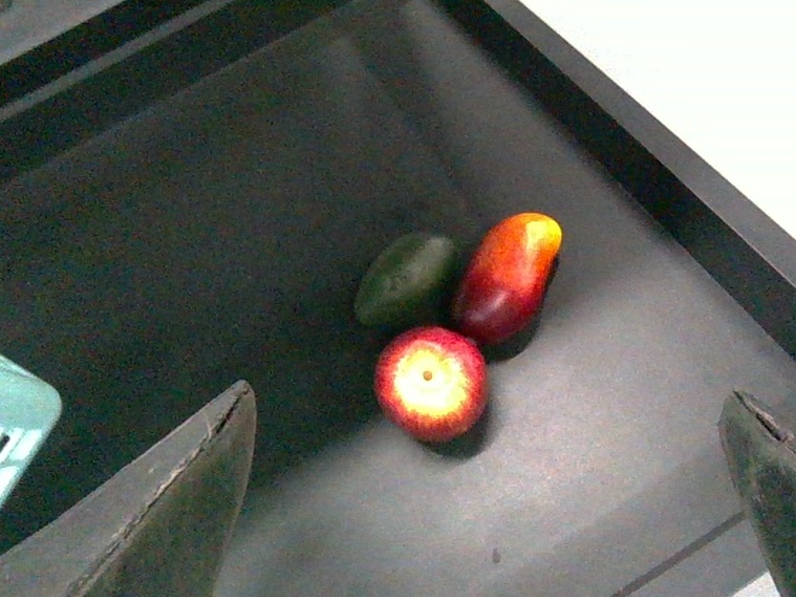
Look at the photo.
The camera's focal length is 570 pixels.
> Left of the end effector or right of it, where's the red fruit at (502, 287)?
right
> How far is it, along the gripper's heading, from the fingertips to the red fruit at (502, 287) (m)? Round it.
0.28
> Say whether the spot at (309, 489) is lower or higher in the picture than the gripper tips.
lower
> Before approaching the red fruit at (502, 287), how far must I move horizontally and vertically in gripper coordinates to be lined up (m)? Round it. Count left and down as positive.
[-0.04, +0.14]
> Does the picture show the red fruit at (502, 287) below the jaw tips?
no
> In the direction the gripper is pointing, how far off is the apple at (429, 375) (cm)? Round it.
22
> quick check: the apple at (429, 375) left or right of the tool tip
left
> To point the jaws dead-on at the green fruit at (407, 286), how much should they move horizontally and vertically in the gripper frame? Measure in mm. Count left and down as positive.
[+35, +158]
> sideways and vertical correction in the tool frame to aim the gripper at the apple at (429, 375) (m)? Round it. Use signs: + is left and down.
[+0.02, +0.18]
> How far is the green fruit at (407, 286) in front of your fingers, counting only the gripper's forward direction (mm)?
306
